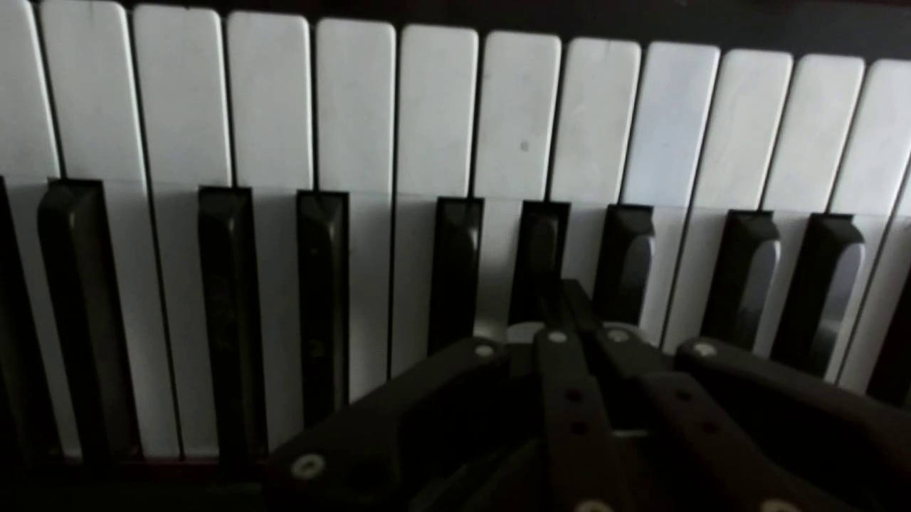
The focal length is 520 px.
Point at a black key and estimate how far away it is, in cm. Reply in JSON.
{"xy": [74, 233], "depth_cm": 14.7}
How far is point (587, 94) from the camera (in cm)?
15.4
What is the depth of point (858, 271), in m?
0.167
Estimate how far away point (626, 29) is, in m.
0.153
